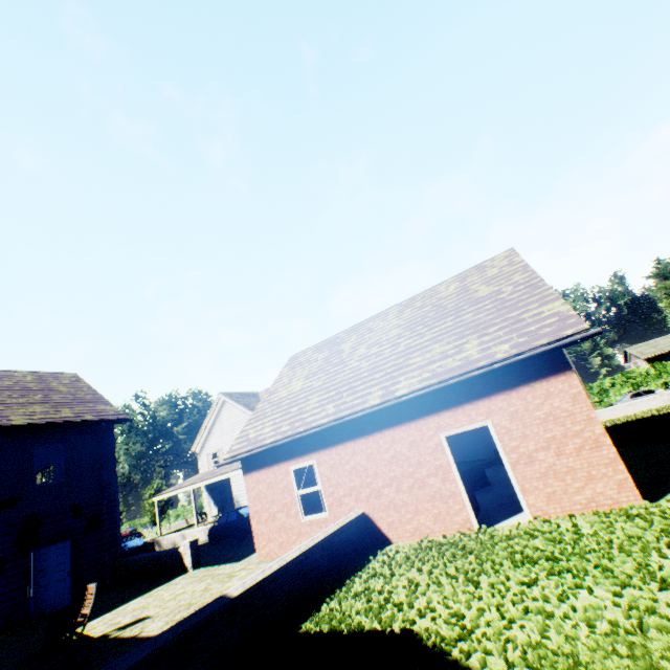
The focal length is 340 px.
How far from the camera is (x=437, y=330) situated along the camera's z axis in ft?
35.2

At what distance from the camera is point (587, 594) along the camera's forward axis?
4.13 meters

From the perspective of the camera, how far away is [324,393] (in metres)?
11.6

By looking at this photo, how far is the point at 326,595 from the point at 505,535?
3.68 m

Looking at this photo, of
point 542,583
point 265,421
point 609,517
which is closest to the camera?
point 542,583

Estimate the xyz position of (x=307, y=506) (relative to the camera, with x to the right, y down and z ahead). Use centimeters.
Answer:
(-111, 685, 1340)

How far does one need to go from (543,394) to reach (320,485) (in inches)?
254

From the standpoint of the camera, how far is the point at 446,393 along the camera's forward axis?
27.8ft

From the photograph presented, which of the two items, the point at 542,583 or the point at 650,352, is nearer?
the point at 542,583

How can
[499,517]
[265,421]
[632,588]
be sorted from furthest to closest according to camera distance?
1. [265,421]
2. [499,517]
3. [632,588]

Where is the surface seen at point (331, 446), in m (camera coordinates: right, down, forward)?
(-0.11, 3.31, 9.95)

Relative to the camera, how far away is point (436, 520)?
26.8 feet

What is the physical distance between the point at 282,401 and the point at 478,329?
7720 millimetres

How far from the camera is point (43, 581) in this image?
486 inches

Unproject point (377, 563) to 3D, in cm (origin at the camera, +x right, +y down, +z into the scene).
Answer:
(93, 501, 734)

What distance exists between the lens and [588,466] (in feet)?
22.4

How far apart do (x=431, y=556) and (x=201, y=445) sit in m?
33.0

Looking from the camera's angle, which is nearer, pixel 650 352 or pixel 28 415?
pixel 28 415

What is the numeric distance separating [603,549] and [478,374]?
3645 mm

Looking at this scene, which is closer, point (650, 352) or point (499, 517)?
point (499, 517)

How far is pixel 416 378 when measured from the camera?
9047mm

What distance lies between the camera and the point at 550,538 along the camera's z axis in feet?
19.1

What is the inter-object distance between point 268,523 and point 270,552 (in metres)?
0.81
